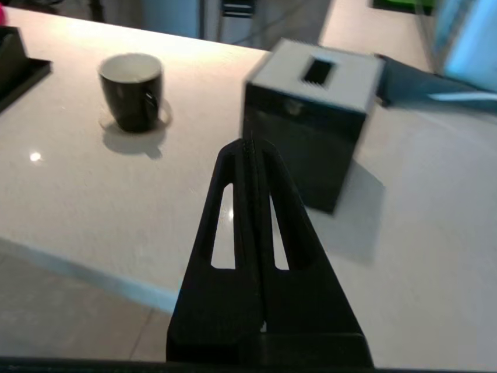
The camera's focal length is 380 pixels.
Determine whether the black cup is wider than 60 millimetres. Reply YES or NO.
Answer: YES.
